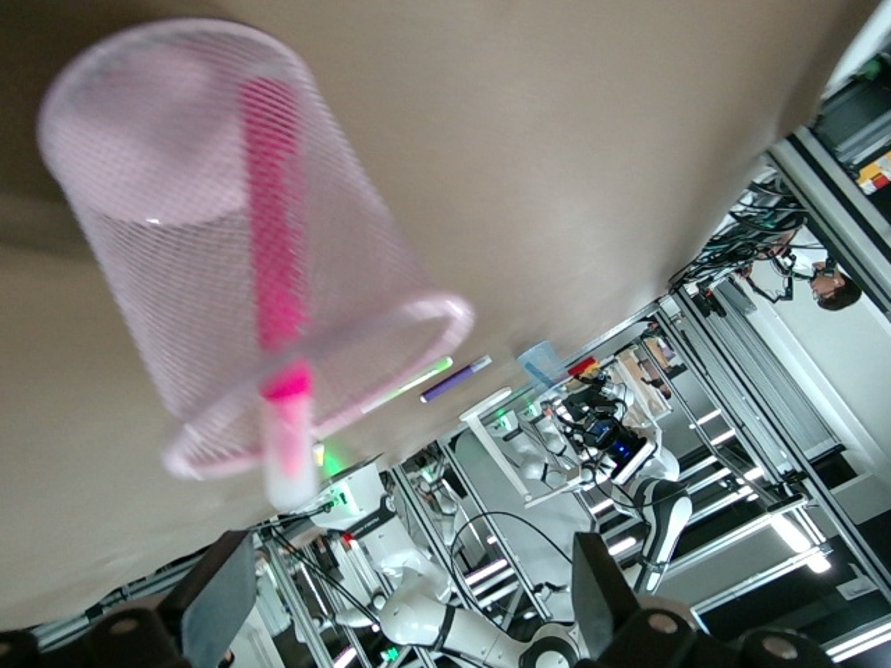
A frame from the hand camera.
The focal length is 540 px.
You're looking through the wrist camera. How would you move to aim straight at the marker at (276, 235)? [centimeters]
3.4 cm to the left / 9.1 cm up
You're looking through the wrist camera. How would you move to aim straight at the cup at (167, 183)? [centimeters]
6.6 cm to the left / 10.6 cm up
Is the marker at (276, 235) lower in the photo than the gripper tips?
no
